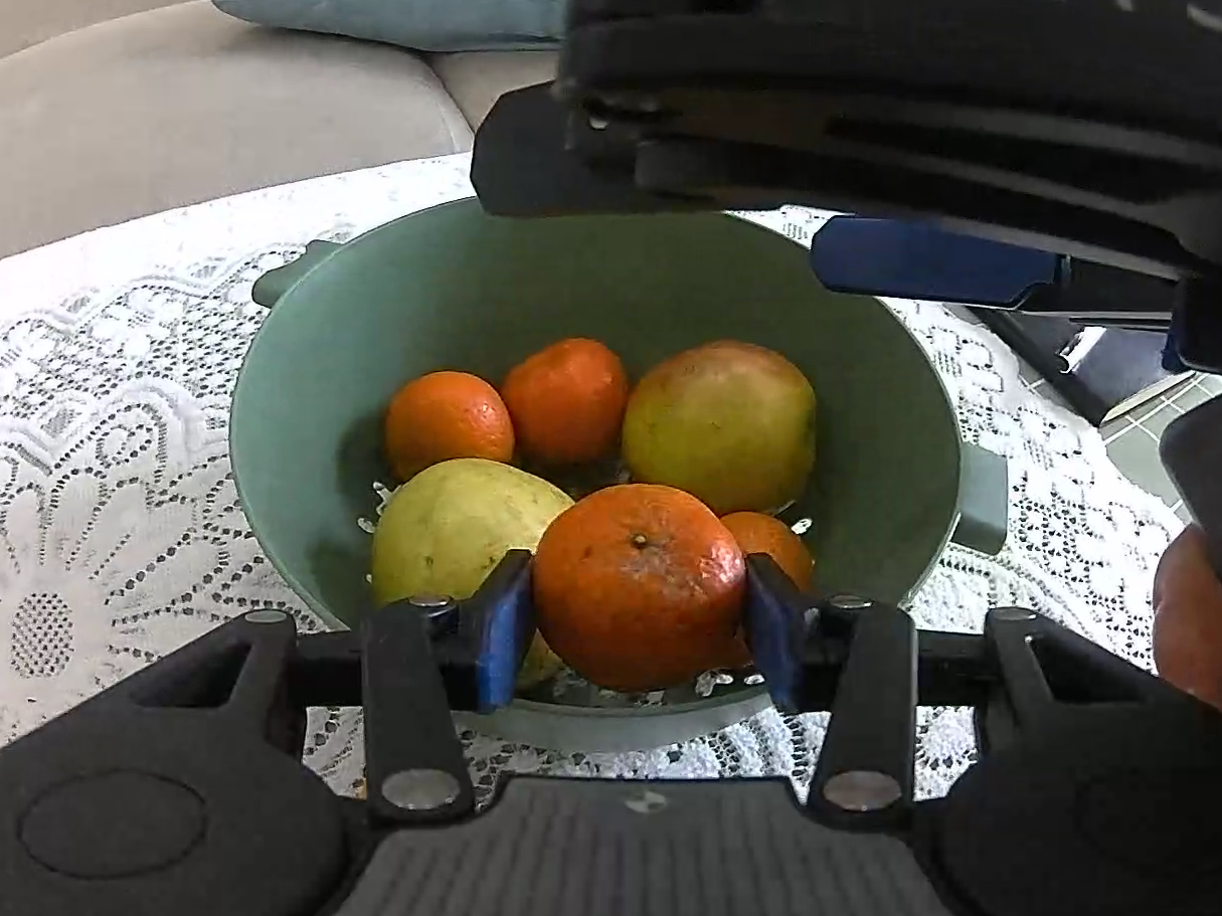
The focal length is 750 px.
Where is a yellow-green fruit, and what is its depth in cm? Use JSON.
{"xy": [720, 422], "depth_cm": 22.5}
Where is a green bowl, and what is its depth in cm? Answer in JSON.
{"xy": [452, 286], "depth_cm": 25.3}
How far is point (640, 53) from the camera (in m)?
0.038
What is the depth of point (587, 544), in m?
0.134
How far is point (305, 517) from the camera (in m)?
0.184
